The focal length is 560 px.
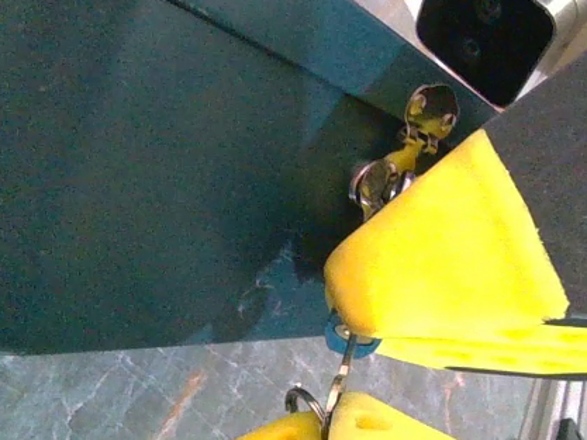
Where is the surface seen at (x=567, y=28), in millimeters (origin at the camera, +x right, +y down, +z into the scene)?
(75, -52, 147)

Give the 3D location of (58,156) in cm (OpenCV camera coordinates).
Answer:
(-3.2, -0.9, 7.7)

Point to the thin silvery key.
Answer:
[337, 385]

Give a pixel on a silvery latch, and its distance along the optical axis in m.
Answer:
[403,158], 0.131 m

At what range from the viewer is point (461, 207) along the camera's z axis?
3.81 inches

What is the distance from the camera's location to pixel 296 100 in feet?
0.329

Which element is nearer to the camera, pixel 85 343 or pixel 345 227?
pixel 85 343

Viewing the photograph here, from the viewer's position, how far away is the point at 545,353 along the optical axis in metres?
0.117

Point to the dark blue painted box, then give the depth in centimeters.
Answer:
(86, 165), 7.9 centimeters

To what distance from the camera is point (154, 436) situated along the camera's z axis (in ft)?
0.630

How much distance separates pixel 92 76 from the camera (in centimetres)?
7.4

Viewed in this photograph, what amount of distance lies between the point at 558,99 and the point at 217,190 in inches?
2.64

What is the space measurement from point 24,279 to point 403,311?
0.197 feet

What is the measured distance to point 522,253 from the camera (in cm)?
9.2

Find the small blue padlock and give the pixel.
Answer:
[334, 333]

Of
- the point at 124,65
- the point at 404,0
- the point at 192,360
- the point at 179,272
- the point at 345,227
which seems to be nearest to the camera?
the point at 124,65

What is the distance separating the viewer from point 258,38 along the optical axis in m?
0.086

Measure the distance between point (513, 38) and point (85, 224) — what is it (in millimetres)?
129

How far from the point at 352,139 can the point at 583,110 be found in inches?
1.79

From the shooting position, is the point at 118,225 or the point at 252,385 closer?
the point at 118,225

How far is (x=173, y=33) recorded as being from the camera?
0.077 m
